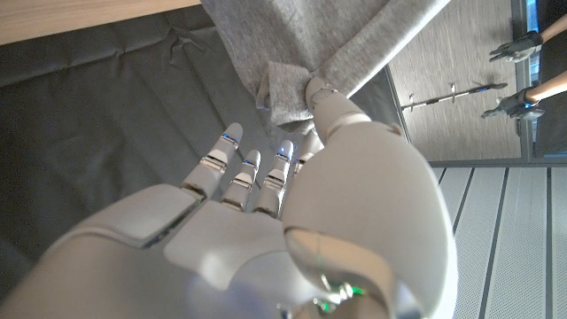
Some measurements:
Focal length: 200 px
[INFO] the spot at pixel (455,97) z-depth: 1525 mm
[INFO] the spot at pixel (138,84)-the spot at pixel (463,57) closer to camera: the spot at pixel (138,84)
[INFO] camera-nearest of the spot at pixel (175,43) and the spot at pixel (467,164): the spot at pixel (175,43)
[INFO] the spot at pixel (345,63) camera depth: 118 mm
